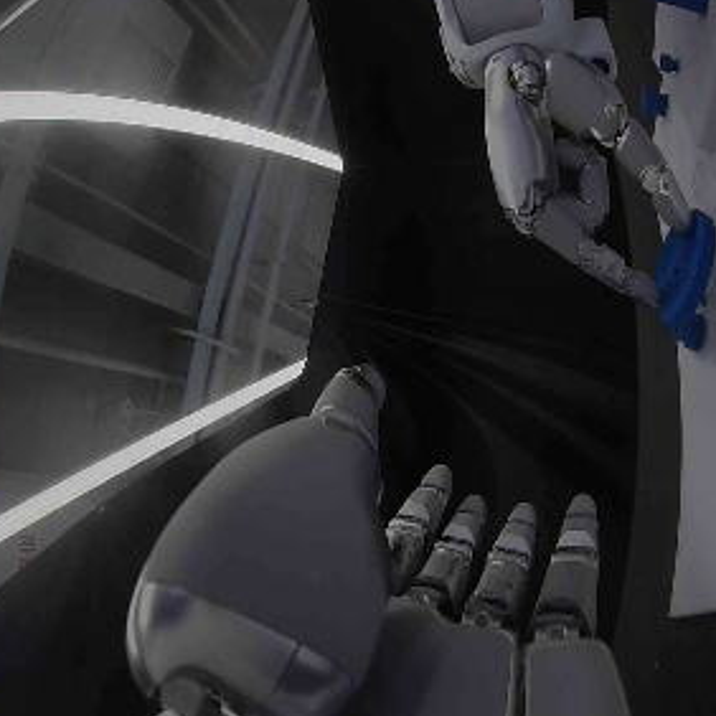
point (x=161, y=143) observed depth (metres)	1.88
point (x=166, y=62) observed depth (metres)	1.69
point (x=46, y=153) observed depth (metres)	1.29
